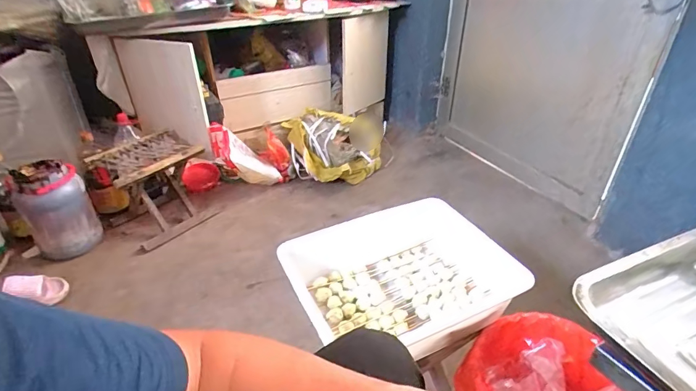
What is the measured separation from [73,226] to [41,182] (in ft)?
0.482

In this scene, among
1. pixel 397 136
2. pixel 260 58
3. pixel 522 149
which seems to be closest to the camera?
pixel 522 149

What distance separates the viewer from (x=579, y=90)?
1275 millimetres

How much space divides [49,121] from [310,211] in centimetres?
84.3

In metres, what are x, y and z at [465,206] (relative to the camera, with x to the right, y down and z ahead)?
(0.441, 0.040, 1.525)

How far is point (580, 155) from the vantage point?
4.265 feet

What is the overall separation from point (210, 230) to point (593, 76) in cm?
126.4

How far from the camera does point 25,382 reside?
19.1 centimetres

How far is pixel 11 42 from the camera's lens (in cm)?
114.4

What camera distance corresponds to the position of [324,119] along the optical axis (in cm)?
151.7

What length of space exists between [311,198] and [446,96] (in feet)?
2.526

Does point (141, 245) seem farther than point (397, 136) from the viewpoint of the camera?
No

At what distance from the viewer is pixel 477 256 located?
2.508 ft

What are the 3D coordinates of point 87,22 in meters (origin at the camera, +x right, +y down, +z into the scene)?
(-0.696, -0.462, 1.086)

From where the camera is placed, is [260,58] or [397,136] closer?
[260,58]

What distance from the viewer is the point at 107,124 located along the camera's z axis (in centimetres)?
140.1

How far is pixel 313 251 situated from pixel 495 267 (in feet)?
1.070

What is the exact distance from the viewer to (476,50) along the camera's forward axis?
1652mm

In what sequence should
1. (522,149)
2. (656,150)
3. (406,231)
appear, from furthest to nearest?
(522,149), (656,150), (406,231)

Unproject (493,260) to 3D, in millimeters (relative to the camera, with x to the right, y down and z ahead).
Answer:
(264, 118, 739)

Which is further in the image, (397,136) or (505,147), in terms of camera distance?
(397,136)

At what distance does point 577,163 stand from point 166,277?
4.279ft

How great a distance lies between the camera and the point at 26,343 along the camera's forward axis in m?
0.198
